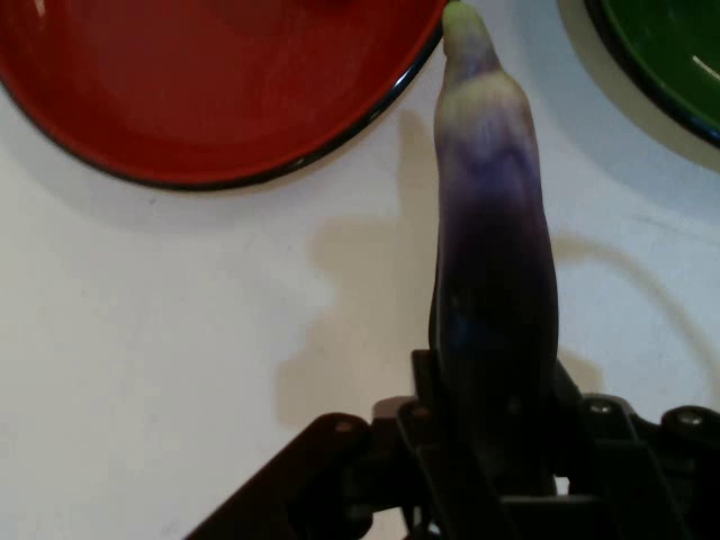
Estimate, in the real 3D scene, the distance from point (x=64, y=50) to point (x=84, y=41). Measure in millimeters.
11 mm

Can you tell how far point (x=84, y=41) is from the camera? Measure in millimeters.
344 mm

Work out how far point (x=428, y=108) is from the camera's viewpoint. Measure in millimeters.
311 mm

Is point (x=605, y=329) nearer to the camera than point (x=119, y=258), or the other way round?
point (x=605, y=329)

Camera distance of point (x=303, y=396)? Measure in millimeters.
322 mm

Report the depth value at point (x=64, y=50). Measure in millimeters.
343 mm

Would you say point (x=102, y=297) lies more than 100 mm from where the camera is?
yep

